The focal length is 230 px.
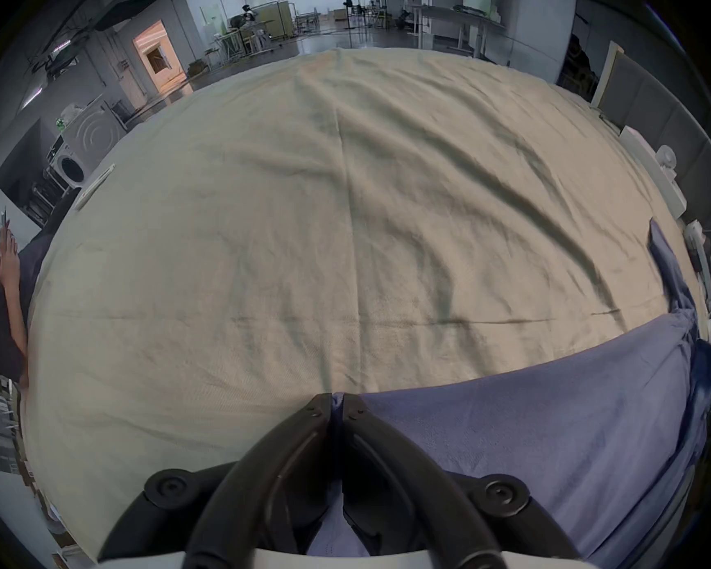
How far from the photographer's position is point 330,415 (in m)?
0.08

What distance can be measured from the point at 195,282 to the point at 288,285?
0.07 metres

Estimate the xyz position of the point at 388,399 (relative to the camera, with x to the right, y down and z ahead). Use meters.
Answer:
(0.018, 0.058, 0.109)

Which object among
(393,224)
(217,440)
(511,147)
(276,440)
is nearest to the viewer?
(276,440)

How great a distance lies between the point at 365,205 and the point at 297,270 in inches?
2.59

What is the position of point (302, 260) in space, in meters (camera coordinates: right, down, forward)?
(-0.033, -0.015, 0.142)

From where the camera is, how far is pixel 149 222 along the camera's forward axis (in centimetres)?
18.1

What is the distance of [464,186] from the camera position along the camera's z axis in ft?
0.53

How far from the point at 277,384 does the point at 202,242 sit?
12.7cm

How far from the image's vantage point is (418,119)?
0.697 feet

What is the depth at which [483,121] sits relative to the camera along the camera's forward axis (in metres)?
0.22

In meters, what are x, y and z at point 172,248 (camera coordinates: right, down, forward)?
(-0.158, -0.034, 0.159)

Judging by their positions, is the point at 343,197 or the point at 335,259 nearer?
the point at 335,259

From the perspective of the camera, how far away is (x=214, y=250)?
153 millimetres

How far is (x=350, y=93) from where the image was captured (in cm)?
25.6

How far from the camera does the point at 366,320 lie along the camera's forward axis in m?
0.12

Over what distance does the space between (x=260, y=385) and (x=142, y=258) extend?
0.588 feet

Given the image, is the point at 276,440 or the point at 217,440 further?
the point at 217,440

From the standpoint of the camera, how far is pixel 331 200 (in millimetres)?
162

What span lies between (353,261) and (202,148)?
277 mm

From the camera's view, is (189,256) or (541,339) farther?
(189,256)

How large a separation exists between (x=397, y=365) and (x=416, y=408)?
0.03 meters

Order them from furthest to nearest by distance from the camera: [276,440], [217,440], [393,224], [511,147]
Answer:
[511,147] → [393,224] → [217,440] → [276,440]
